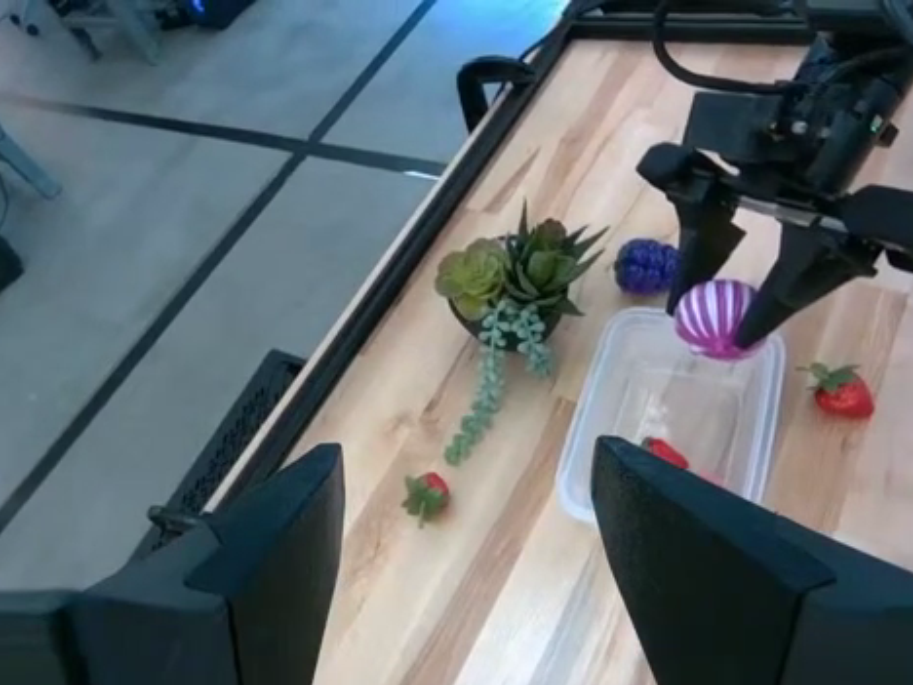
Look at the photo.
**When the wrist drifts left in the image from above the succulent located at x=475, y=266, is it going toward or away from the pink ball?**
away from

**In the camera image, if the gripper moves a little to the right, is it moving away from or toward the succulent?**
toward

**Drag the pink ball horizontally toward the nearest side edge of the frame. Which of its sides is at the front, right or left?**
right

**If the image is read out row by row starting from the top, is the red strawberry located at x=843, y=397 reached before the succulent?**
no

